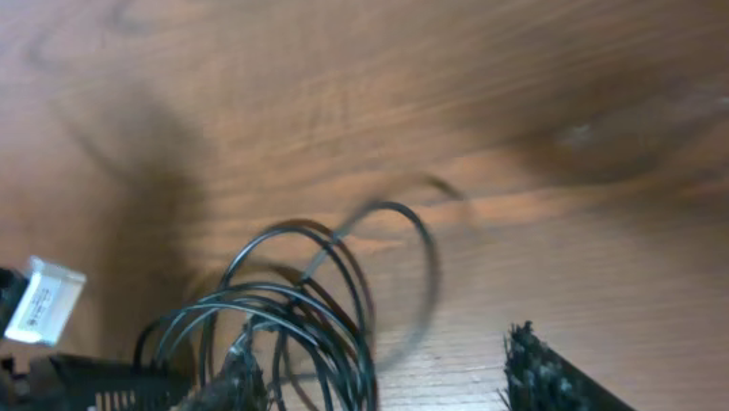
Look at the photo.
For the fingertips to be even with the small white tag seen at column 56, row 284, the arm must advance 127 mm.
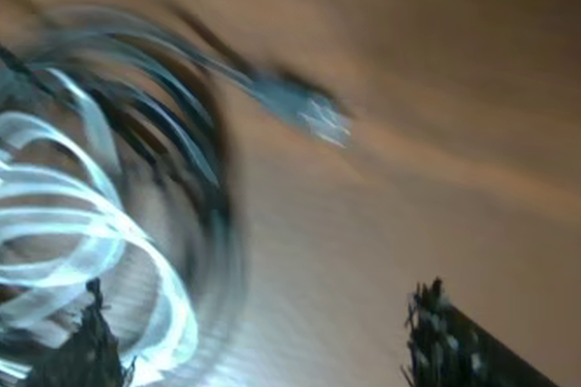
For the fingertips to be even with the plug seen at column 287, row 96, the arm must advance 166 mm.
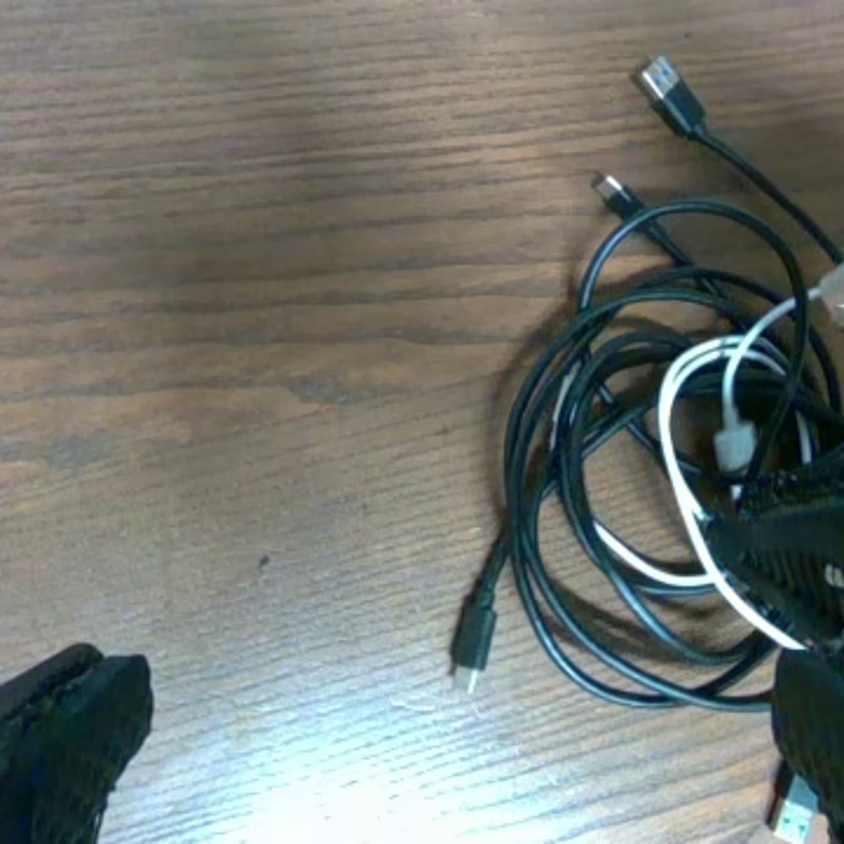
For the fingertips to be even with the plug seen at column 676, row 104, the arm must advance 258 mm.
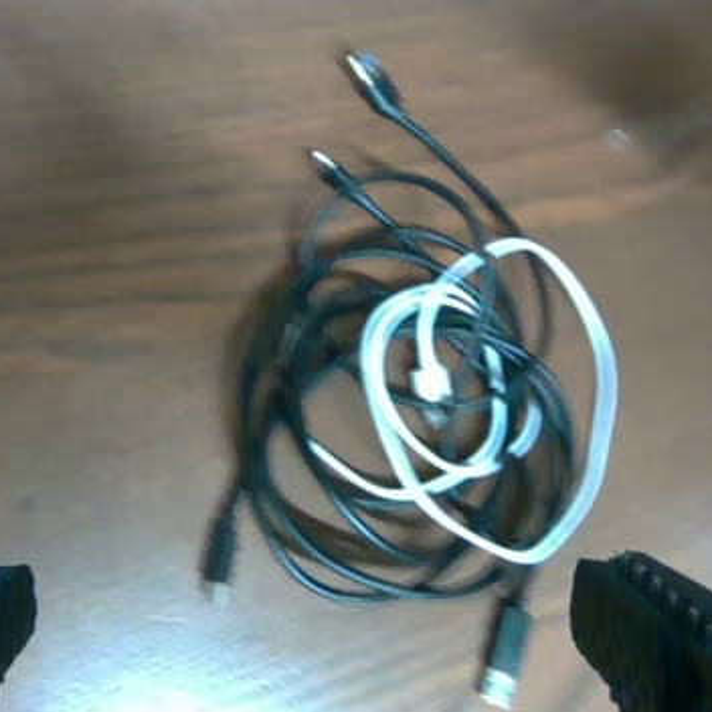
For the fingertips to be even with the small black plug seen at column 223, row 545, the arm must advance 127 mm.
